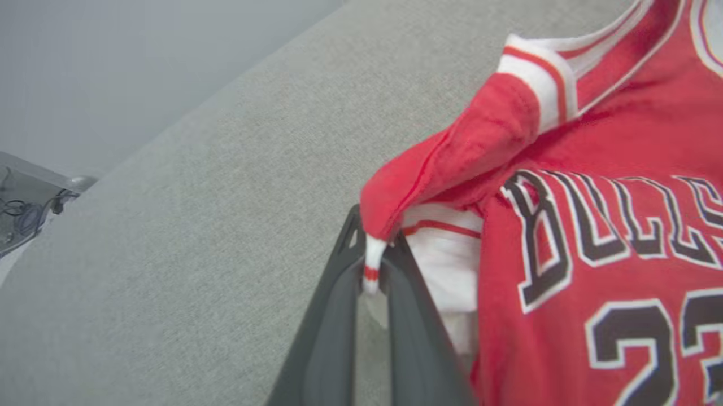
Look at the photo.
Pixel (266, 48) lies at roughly 50 cm from the camera.
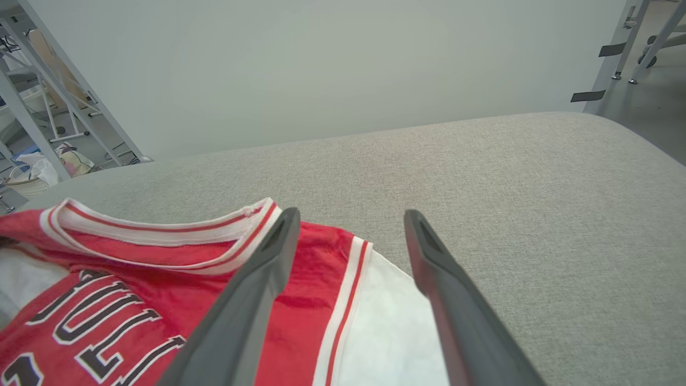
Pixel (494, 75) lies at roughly 53 cm from the camera.
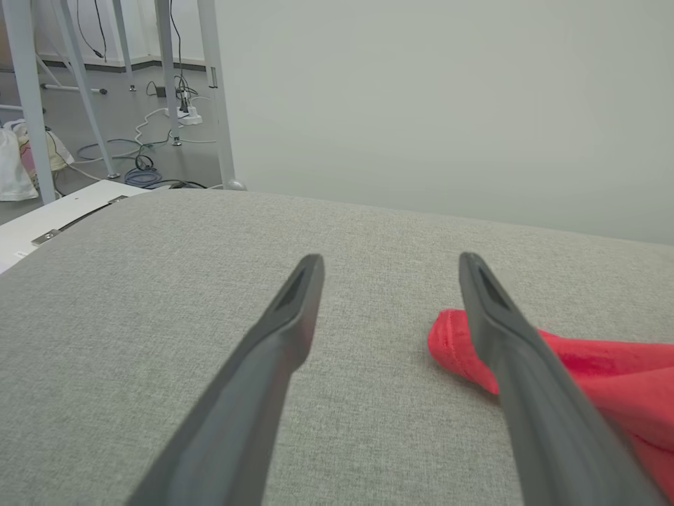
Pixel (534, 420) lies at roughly 6 cm from the camera.
